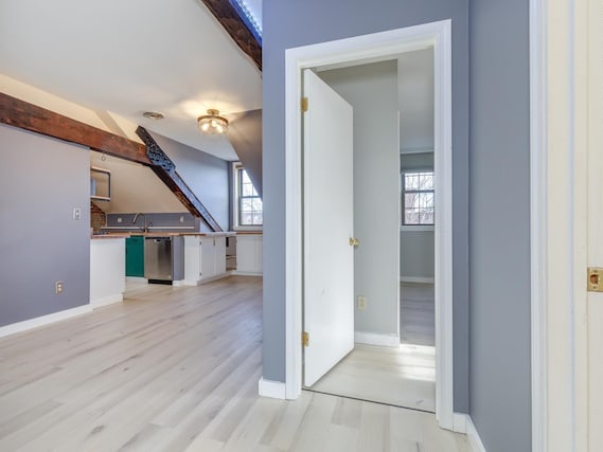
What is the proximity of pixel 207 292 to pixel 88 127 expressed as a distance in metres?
2.70

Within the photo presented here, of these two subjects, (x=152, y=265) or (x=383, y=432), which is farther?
(x=152, y=265)

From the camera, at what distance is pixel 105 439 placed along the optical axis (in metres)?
1.42

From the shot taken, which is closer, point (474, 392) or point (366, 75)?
point (474, 392)

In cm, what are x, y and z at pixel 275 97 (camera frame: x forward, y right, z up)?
(183, -16, 76)

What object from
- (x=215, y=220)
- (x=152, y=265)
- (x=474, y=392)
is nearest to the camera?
(x=474, y=392)

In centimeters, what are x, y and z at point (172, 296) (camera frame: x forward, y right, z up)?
(438, -188, -103)

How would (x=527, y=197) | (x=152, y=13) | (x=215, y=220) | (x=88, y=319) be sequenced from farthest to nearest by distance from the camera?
1. (x=215, y=220)
2. (x=88, y=319)
3. (x=152, y=13)
4. (x=527, y=197)

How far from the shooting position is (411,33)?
1619 millimetres

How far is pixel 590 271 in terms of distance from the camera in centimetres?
77

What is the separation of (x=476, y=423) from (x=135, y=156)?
4798mm

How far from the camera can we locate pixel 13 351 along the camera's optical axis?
2.41m

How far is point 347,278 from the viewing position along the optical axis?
94.6 inches

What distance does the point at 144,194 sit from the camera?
5982 mm

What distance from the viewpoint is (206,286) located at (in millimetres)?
5189

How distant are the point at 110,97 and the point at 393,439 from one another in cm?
413

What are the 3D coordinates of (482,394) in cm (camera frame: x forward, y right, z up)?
(135, 77, -72)

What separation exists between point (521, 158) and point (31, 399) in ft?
8.75

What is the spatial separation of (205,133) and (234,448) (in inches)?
175

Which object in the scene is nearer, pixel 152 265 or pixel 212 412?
pixel 212 412

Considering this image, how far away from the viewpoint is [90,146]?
3.68 meters

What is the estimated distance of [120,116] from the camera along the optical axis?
4.18 meters

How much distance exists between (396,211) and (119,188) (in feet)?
18.0
